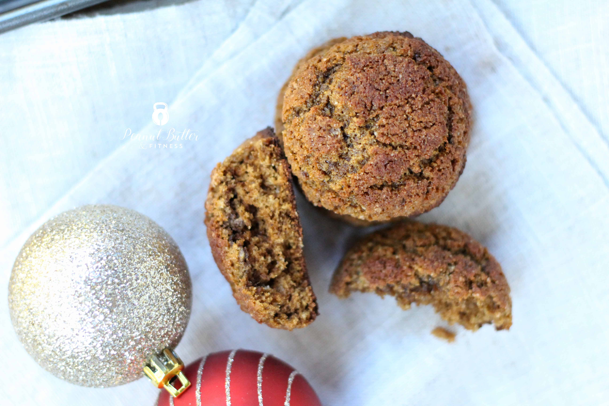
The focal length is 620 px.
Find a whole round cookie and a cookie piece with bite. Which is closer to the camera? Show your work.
Whole round cookie: pixel (376, 127), depth ≈ 19.2 cm
Cookie piece with bite: pixel (429, 273), depth ≈ 21.8 cm
Compare the depths: 19.2 < 21.8
Answer: whole round cookie
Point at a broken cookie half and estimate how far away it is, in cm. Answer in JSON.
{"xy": [260, 234], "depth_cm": 21.1}
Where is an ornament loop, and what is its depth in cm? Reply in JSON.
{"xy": [167, 372], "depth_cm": 19.7}
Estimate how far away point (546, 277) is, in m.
0.247
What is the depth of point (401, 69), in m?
0.193
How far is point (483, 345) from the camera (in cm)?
24.9
